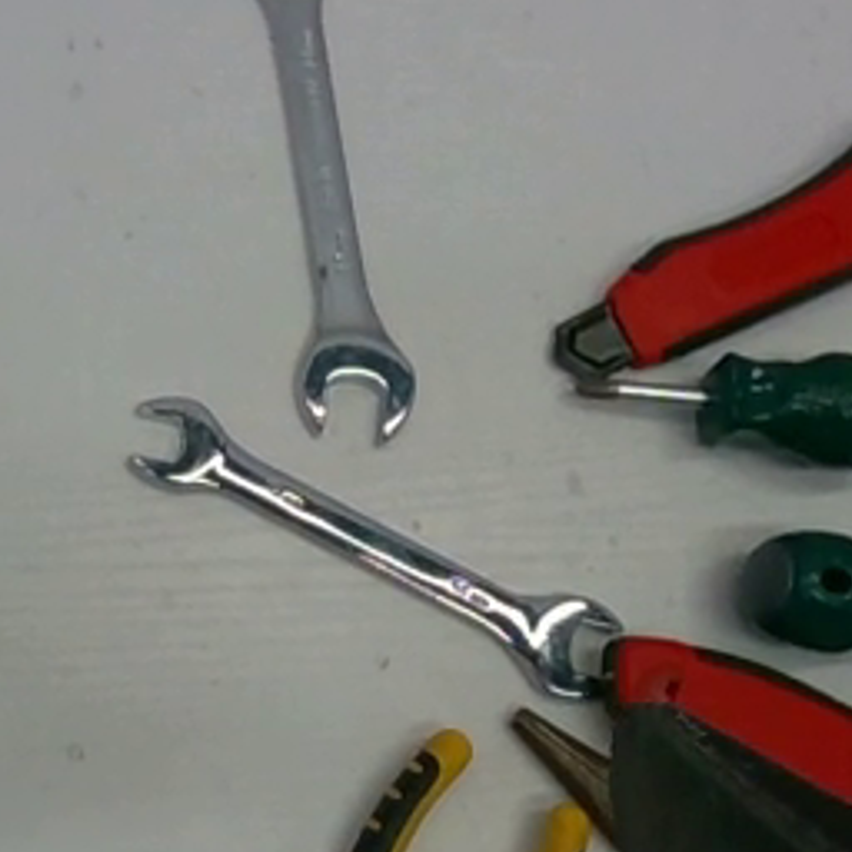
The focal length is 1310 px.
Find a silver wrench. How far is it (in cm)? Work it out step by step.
Pixel: (544, 634)
Edges: (179, 450), (604, 664)
Apparent size = √((604 - 179)² + (664 - 450)²) = 476 px
Actual size ≈ 13.0 cm
Distance = focal length × actual size / apparent size = 1310 × 13.0 / 476 = 35.8 cm
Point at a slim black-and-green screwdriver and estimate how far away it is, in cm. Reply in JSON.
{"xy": [847, 411], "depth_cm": 35.5}
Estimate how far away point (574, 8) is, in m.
0.395
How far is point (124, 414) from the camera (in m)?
0.351
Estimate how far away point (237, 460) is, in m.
0.351
